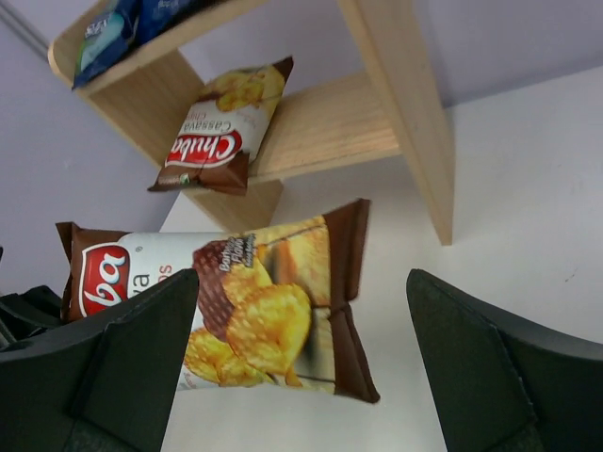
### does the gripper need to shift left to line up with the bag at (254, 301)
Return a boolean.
true

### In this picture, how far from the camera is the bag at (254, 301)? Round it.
28 centimetres

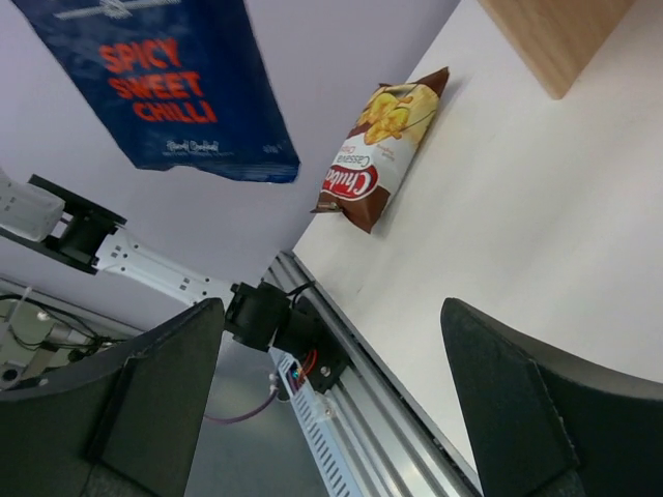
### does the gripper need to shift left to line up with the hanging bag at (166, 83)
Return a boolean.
true

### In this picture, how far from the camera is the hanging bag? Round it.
21 centimetres

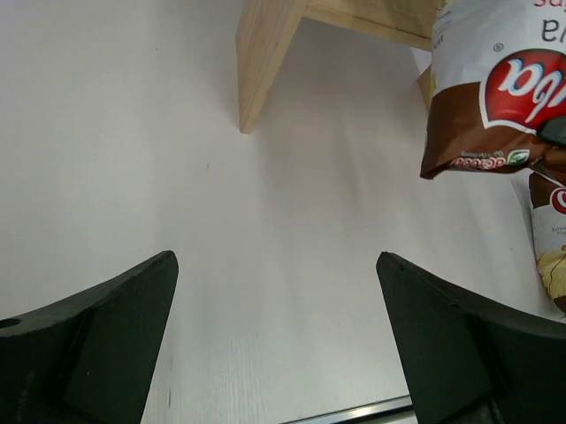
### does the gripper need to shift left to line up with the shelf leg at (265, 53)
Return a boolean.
true

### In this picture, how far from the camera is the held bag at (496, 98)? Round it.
23 centimetres

